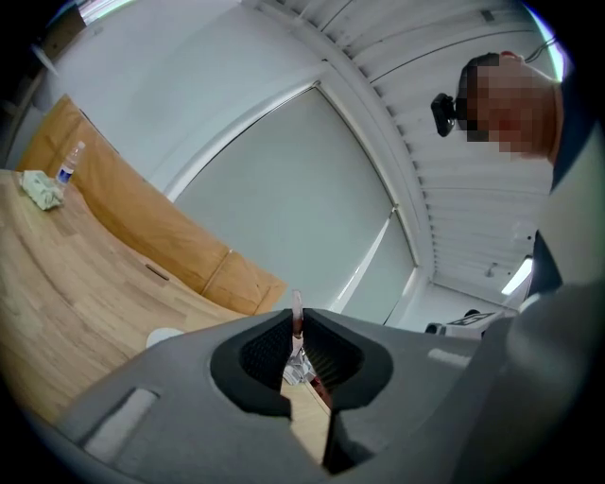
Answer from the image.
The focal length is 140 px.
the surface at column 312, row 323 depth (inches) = 3.6
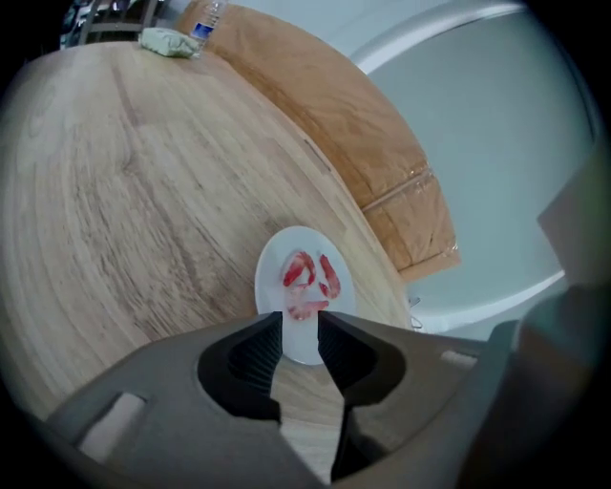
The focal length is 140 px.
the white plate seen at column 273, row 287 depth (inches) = 5.0
